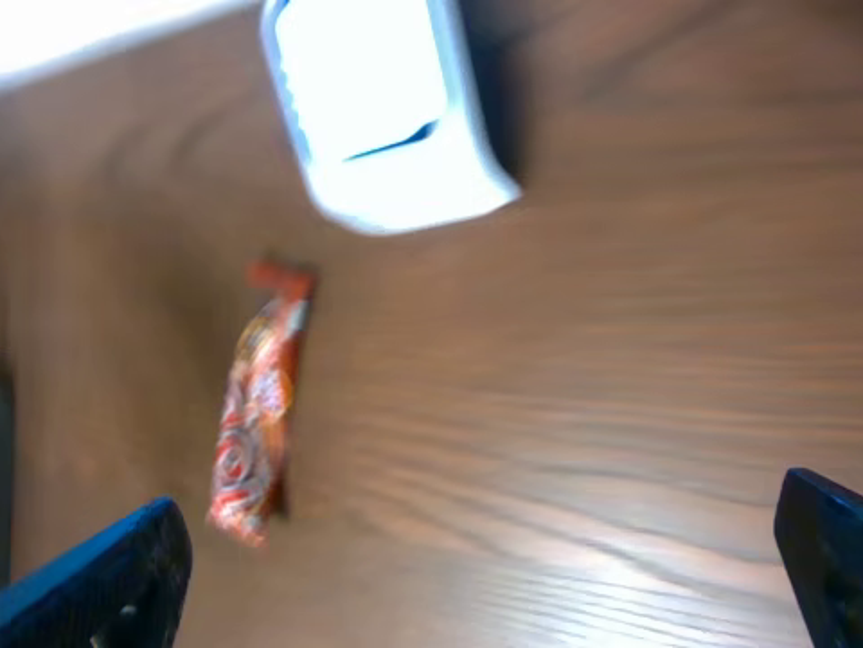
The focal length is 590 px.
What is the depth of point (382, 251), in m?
0.348
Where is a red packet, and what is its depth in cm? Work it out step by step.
Pixel: (261, 380)
Edges: (238, 537), (279, 265)
Apparent span = sqrt((279 - 238)**2 + (537 - 265)**2) = 275 px
Physical span ~ 17.6 cm
Distance = focal length * physical span / apparent span = 590 * 17.6 / 275 = 37.8 cm
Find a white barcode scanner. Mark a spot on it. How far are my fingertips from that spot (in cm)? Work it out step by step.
Where the fingertips would meet: pixel (464, 536), depth ~ 9.5 cm
White barcode scanner: pixel (369, 62), depth ~ 25.7 cm
Forward = object depth - fingertip depth = 25.7 - 9.5 = 16.2 cm
Right of the fingertips ~ -4.2 cm
Down from the fingertips ~ -14.9 cm
Straight-line distance = sqrt(forward**2 + right**2 + down**2) = sqrt(16.2**2 + (-4.2)**2 + (-14.9)**2) = 22.4 cm
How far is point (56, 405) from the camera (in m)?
0.502
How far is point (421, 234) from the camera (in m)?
0.335
